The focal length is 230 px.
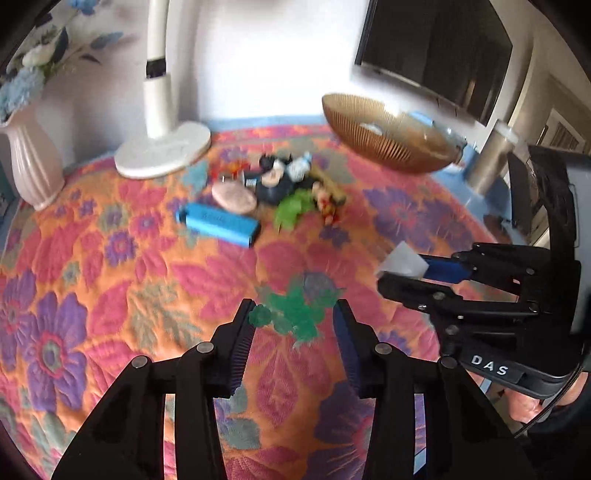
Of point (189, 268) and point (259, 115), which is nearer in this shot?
point (189, 268)

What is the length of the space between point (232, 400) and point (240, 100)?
1.582 ft

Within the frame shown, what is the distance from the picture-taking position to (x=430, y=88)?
0.418 m

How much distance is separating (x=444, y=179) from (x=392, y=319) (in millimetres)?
386

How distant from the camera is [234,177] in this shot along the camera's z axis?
25.4cm

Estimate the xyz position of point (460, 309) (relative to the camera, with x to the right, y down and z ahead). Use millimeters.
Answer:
(86, 32, 90)

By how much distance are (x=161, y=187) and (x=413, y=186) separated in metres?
0.366

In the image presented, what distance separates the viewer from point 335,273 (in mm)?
196

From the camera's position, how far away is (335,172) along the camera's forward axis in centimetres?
30.2

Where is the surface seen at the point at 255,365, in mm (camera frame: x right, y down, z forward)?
(-25, 80, 137)

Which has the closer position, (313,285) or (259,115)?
(313,285)

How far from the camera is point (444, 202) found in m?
0.316

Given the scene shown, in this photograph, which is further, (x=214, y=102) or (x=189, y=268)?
(x=214, y=102)

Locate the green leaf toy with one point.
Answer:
(292, 314)

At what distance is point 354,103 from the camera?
41.2 centimetres

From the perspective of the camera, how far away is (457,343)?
0.078 metres

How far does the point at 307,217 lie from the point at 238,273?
9.6 cm

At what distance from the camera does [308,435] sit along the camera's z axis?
0.355 feet
